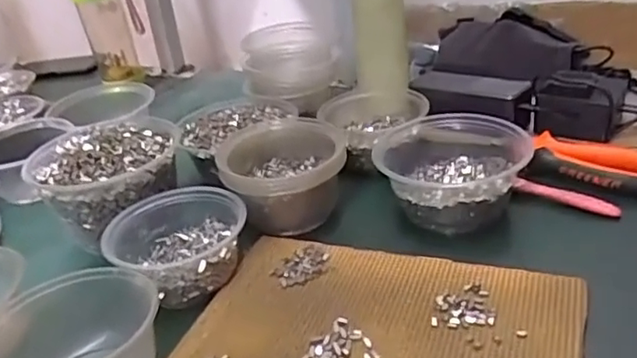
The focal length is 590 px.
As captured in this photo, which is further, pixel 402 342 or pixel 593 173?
pixel 593 173

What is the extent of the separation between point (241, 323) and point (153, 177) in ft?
0.543

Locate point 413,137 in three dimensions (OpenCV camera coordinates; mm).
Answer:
(94, -41, 588)

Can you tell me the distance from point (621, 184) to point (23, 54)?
1.140m

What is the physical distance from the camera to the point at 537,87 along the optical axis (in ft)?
1.976

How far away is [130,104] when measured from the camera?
0.757m

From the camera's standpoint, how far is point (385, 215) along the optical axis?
0.557m

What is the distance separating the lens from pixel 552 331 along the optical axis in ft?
1.271

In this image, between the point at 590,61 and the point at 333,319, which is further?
the point at 590,61

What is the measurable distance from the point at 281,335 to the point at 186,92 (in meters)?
0.506

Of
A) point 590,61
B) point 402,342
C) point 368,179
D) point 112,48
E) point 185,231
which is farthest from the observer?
point 112,48

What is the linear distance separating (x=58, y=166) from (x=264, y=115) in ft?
0.718

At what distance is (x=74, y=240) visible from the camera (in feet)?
1.851

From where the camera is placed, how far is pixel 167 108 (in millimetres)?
817

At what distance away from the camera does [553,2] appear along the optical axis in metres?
0.733

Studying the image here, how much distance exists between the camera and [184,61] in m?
0.983

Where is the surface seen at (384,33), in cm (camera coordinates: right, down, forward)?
(7.6, -16.9, 68.4)

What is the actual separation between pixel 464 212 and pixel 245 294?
189mm

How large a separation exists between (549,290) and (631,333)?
0.162 metres

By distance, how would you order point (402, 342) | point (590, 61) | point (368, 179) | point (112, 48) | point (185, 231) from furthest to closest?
point (112, 48), point (590, 61), point (368, 179), point (185, 231), point (402, 342)

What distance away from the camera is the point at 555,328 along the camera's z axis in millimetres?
389

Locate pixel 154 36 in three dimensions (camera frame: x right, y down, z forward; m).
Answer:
(-0.263, -0.229, 0.947)

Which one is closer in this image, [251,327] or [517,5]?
[251,327]
